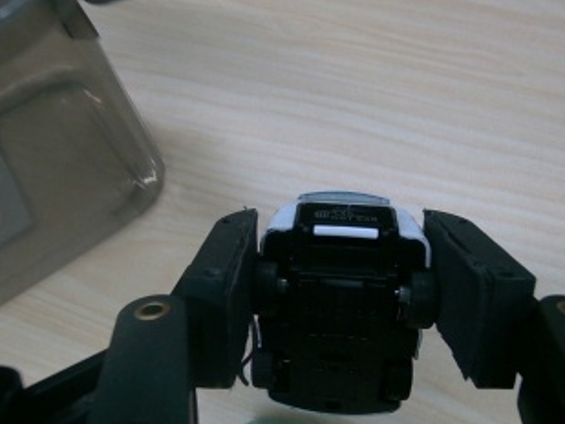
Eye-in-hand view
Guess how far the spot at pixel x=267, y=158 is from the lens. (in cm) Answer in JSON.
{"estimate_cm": 22.1}
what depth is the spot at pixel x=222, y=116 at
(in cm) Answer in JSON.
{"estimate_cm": 23.5}
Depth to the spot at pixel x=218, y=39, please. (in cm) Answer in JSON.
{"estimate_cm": 26.0}
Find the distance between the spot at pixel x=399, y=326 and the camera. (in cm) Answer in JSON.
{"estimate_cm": 8.3}
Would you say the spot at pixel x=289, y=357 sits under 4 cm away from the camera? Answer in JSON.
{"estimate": false}
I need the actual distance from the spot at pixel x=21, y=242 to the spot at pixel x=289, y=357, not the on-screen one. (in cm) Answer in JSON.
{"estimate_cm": 18.6}
